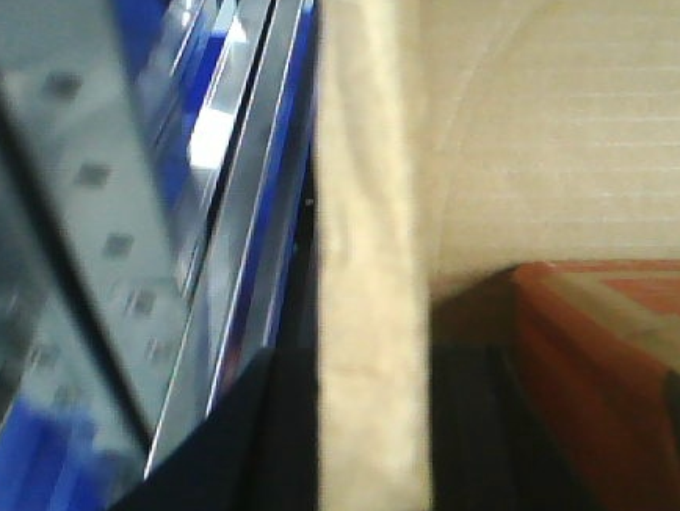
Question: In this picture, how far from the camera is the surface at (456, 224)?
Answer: 24.7 cm

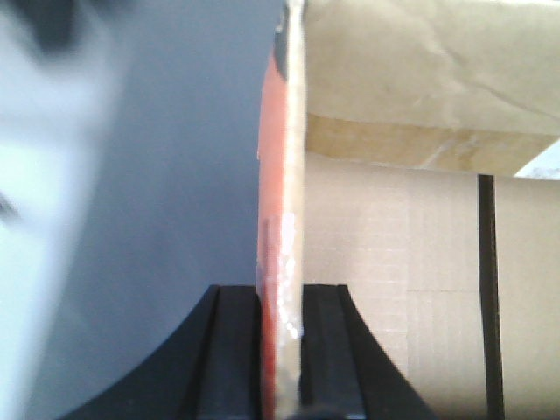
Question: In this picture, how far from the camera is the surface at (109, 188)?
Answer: 44.3 cm

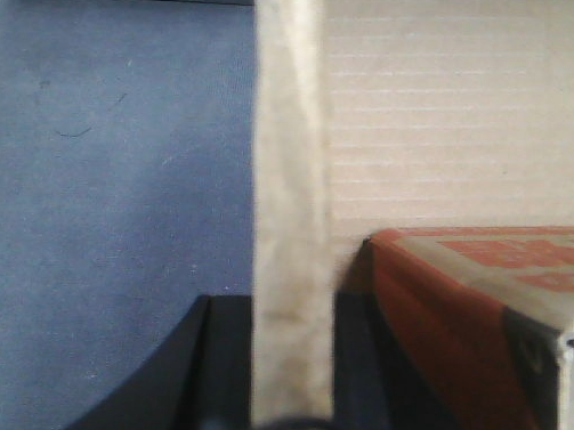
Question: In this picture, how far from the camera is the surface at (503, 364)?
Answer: 13.2 cm

